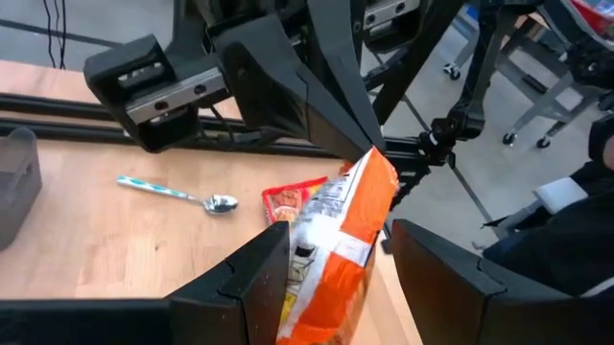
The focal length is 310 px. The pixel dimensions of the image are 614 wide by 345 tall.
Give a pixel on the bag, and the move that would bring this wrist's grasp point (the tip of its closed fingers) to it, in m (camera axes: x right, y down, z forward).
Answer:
(335, 239), offset (-0.001, 0.003, -0.001)

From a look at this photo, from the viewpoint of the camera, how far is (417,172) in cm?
79.0

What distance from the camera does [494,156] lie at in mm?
2949

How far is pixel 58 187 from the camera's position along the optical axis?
423mm

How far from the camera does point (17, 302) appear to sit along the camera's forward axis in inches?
1.44

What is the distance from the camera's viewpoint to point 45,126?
460mm

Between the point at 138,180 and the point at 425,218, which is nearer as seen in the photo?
the point at 138,180

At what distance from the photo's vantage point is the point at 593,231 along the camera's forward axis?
0.663 meters

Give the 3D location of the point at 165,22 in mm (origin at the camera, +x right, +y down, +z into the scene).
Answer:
(-1148, -1224, 2457)

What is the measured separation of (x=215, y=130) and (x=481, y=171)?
8.703ft

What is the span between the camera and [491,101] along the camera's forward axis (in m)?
3.902

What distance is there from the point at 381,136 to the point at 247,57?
0.233 feet

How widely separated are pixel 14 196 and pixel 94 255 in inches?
4.13

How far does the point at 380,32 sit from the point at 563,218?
81.5cm

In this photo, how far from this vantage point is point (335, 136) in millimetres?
136

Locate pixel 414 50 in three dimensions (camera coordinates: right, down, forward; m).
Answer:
(0.175, -0.209, 0.514)

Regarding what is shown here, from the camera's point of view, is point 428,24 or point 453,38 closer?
point 428,24

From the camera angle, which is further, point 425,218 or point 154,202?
point 425,218
